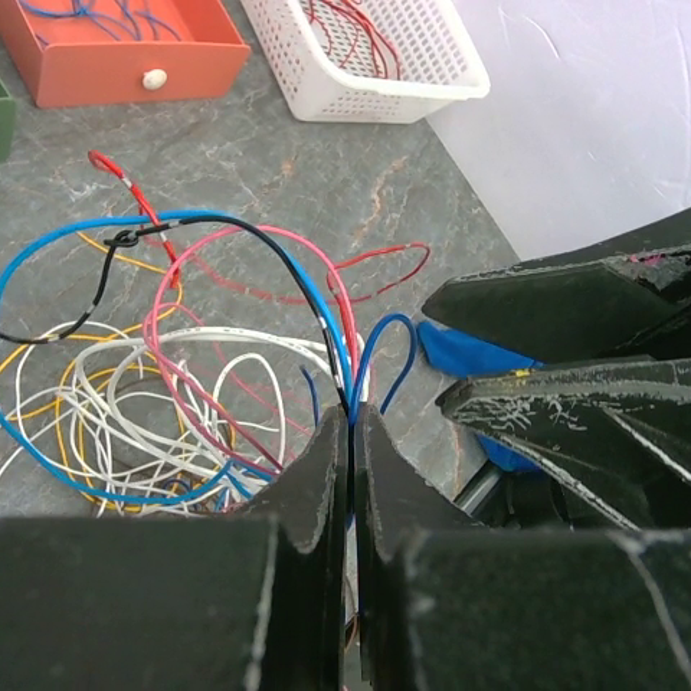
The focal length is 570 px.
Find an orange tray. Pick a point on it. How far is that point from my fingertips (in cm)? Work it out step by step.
Where the fingertips would meet: pixel (353, 418), depth ~ 14.9 cm
Orange tray: pixel (71, 64), depth ~ 42.5 cm
Ahead = object depth - fingertip depth = 42.5 - 14.9 = 27.6 cm
Right of the fingertips ~ -21.8 cm
Down from the fingertips ~ -23.5 cm
Distance = sqrt(ahead**2 + right**2 + down**2) = sqrt(27.6**2 + (-21.8)**2 + (-23.5)**2) = 42.3 cm
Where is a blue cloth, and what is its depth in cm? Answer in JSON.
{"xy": [461, 356], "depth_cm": 59.4}
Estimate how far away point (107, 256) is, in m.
0.42
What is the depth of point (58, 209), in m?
0.43
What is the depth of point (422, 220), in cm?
67.3
